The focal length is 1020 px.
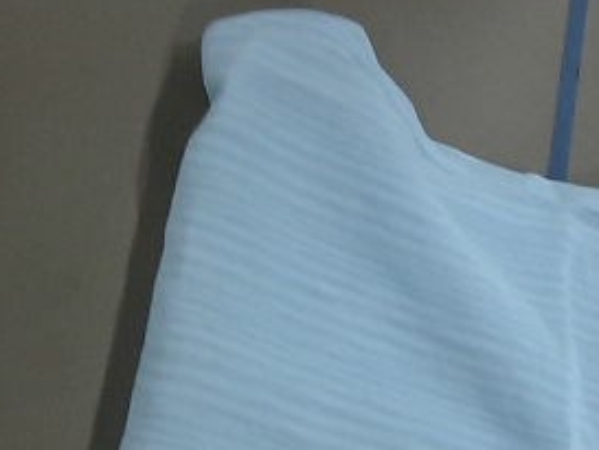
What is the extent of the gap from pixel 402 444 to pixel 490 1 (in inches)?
6.97

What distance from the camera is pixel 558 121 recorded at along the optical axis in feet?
1.321

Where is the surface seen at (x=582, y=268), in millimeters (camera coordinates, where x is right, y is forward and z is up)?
(107, 386, -17)

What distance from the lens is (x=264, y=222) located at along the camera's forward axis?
308 mm

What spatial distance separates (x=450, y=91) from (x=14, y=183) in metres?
0.167

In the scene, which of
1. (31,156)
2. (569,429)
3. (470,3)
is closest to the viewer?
(31,156)

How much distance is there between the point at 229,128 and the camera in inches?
11.83

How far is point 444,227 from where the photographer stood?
1.092 ft

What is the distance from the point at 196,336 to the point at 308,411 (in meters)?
0.045

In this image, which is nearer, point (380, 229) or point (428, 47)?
point (380, 229)

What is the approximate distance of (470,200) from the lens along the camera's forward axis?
14.30 inches

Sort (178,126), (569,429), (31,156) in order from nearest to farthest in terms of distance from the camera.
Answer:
(31,156) → (178,126) → (569,429)

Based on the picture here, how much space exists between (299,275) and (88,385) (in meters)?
0.072

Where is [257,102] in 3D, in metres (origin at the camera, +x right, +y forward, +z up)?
(-0.012, 0.306, 0.037)

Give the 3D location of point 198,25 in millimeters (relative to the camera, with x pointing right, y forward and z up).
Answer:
(-32, 328, 64)

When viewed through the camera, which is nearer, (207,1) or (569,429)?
(207,1)

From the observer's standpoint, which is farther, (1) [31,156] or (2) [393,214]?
(2) [393,214]

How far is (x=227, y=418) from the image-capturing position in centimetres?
29.1

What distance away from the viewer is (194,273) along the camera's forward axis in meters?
0.293

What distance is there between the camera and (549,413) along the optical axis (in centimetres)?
35.5

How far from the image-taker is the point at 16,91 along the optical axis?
0.292 metres

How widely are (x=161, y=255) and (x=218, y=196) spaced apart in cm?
2.6

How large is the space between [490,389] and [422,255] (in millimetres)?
55
